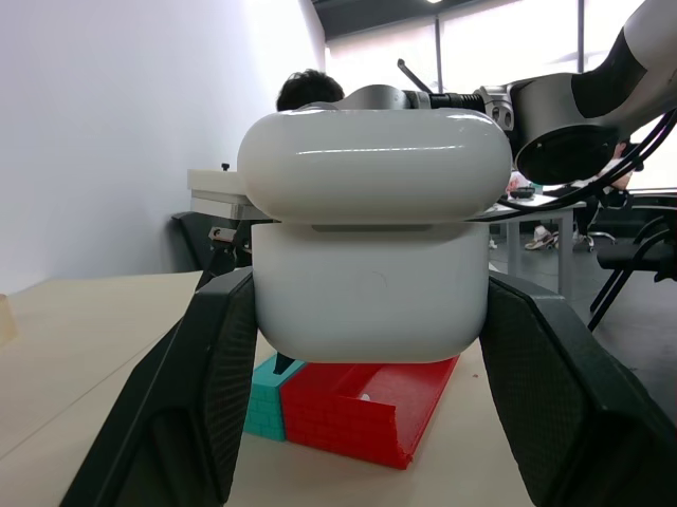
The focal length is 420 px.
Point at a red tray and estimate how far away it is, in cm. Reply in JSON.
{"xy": [379, 430], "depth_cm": 23.2}
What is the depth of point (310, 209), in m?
0.077
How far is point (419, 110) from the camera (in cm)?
7.8
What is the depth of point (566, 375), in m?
0.061
